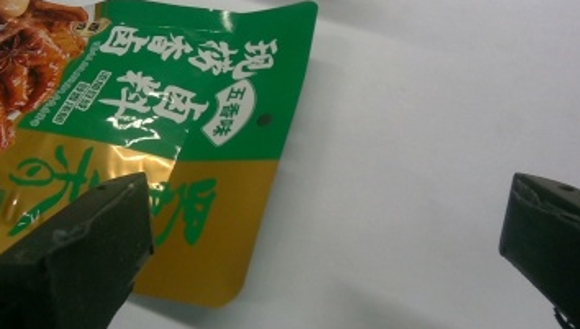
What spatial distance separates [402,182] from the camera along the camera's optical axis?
0.556 feet

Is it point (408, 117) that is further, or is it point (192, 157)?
point (408, 117)

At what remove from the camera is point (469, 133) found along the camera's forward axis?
185 millimetres

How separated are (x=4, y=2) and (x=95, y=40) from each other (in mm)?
73

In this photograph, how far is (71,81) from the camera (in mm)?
189

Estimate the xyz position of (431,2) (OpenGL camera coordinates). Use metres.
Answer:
(0.101, 0.115, -0.249)

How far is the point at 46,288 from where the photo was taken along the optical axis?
0.180 feet

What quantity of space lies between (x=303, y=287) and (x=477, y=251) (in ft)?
0.248

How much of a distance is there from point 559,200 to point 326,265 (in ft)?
0.304

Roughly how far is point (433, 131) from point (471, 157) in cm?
2.3

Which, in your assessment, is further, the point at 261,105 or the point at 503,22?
the point at 503,22

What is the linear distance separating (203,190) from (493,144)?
0.145 meters

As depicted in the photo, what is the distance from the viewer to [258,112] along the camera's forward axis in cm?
16.9

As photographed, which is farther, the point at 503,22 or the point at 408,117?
the point at 503,22

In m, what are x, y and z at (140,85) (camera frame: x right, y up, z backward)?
(-0.079, 0.041, -0.187)

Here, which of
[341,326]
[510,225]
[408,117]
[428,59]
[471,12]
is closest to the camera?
[510,225]

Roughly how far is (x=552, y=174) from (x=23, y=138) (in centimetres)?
25.5

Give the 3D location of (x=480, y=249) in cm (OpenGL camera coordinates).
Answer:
(8.2, -3.6, -15.0)

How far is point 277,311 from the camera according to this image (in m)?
0.139

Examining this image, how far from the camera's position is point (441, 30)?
0.232 metres

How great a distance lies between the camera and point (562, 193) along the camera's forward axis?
75mm

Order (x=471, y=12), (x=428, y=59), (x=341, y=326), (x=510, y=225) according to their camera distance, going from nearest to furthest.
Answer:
(x=510, y=225) < (x=341, y=326) < (x=428, y=59) < (x=471, y=12)

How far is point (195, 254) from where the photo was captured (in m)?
0.134
